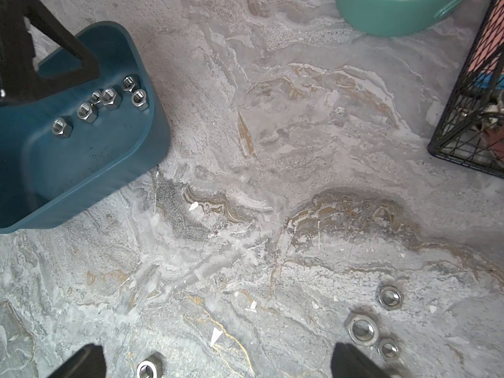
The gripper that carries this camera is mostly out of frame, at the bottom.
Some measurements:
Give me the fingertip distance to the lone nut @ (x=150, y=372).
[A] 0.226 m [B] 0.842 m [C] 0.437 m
[A]
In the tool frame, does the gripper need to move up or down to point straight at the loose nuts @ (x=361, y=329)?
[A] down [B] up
[A]
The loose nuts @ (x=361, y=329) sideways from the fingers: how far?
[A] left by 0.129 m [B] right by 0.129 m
[B]
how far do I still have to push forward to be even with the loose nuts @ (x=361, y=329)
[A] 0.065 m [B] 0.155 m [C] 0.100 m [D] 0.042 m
[C]
